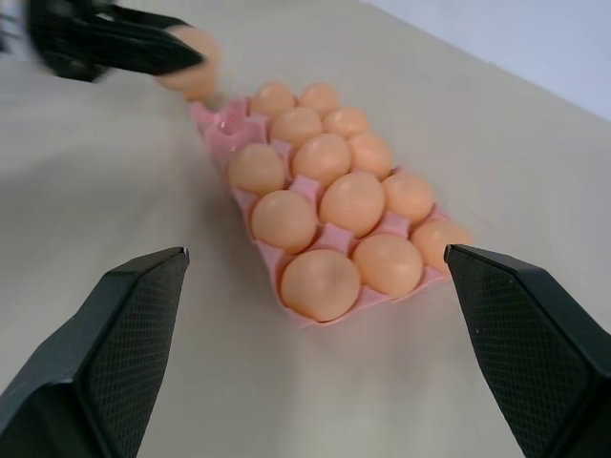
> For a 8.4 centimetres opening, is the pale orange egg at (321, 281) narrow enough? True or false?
true
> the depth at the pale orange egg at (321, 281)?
19.8 centimetres
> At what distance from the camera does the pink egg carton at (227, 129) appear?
31.7 centimetres
